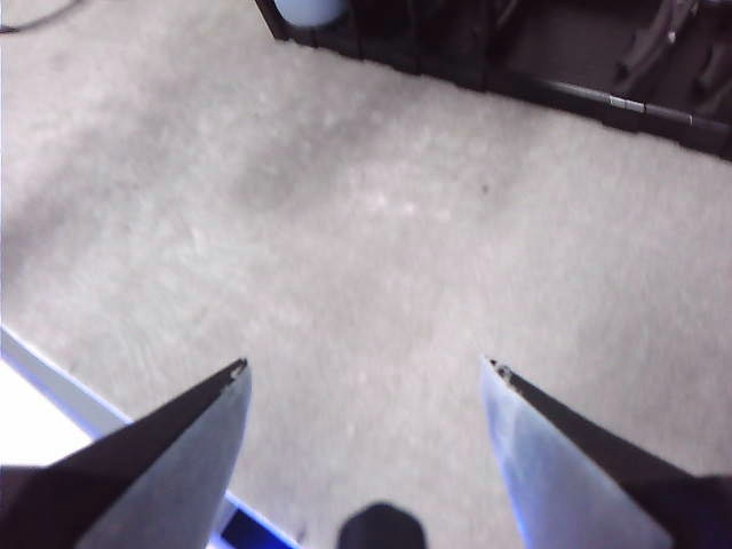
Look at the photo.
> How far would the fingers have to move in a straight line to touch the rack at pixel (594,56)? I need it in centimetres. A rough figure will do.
35 centimetres
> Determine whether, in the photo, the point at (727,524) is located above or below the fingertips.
below
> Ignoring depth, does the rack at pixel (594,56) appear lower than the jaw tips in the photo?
no
